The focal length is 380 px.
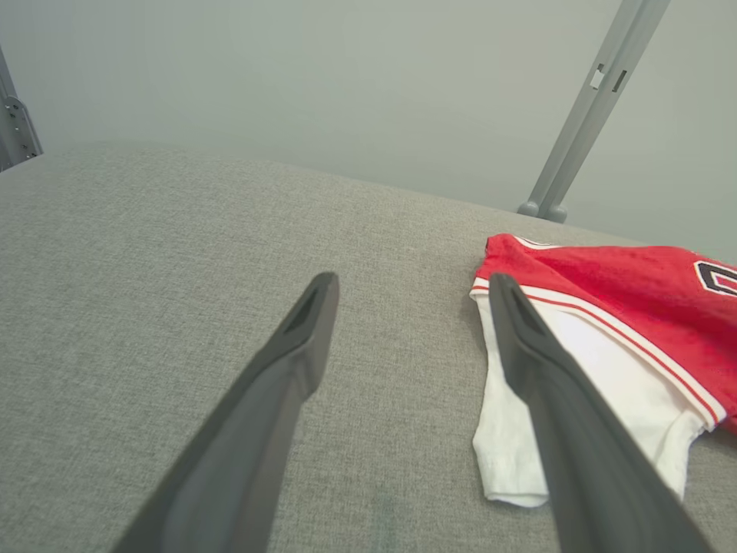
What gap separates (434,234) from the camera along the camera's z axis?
1.066ft

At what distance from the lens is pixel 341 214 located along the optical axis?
1.065 feet

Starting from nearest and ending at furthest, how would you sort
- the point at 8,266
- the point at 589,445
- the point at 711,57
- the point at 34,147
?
the point at 589,445, the point at 8,266, the point at 711,57, the point at 34,147

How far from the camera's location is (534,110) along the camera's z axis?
0.587 meters

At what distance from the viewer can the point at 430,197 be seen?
1.279 feet

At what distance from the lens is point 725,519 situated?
0.176 metres

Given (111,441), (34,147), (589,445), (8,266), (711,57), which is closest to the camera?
(589,445)

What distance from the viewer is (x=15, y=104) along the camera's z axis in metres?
0.638

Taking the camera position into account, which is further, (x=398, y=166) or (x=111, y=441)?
(x=398, y=166)

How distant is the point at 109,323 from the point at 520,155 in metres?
0.640

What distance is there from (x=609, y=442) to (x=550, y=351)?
2.1cm

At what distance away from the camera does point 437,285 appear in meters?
0.273

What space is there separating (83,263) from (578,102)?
0.672 meters

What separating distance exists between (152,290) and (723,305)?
0.360 metres

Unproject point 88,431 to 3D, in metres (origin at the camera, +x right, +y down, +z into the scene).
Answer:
(-0.123, 0.068, 0.174)

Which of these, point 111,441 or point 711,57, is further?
point 711,57

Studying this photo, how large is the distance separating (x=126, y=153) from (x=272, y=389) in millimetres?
370

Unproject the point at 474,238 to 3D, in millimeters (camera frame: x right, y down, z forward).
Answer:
(96, -34, 331)

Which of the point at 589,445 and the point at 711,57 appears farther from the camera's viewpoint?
the point at 711,57

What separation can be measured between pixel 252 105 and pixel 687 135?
73.5 cm

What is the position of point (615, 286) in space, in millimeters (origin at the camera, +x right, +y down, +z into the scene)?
(176, 8, 251)

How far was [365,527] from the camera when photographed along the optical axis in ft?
0.526

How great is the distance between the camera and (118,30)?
1.812ft
